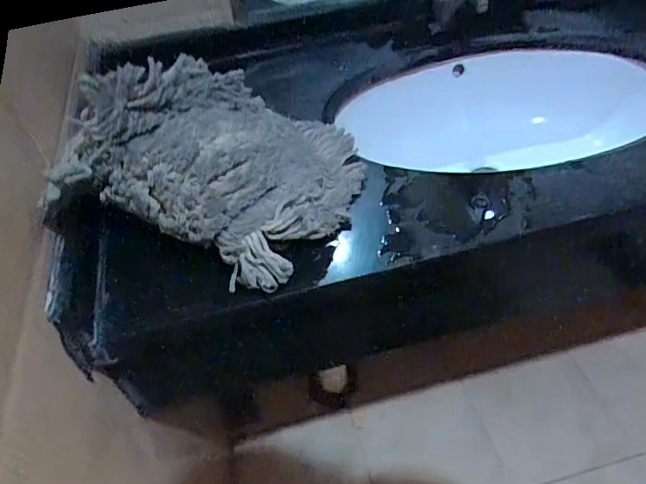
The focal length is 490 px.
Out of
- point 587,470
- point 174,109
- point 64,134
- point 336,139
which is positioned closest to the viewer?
point 64,134

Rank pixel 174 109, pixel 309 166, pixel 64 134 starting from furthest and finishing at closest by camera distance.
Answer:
pixel 309 166
pixel 174 109
pixel 64 134

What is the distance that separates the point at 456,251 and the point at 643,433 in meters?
0.994

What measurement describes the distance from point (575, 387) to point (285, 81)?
3.340 feet

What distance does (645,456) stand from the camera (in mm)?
1135

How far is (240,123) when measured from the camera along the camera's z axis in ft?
1.809

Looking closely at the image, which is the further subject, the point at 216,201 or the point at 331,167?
the point at 331,167

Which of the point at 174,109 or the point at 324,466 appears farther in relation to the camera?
the point at 324,466

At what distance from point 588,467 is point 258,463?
747 mm

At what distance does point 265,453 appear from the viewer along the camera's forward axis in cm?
111.5

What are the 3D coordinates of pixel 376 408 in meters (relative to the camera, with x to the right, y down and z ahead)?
(0.131, 0.410, 1.213)

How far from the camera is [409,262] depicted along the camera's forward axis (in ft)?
1.689

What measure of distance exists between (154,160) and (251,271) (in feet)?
0.451

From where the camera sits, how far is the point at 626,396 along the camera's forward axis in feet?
4.024

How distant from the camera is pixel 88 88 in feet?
1.384

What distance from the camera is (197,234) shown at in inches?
18.64

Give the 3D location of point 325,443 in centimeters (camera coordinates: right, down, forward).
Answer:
(0.5, 47.7, 116.6)

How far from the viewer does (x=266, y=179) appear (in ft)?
1.626

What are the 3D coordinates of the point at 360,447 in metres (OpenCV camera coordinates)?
(0.088, 0.481, 1.158)

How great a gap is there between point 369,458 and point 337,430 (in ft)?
0.317

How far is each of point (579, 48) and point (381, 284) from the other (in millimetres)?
651

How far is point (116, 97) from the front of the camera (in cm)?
43.8

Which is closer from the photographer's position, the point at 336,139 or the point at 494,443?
the point at 336,139
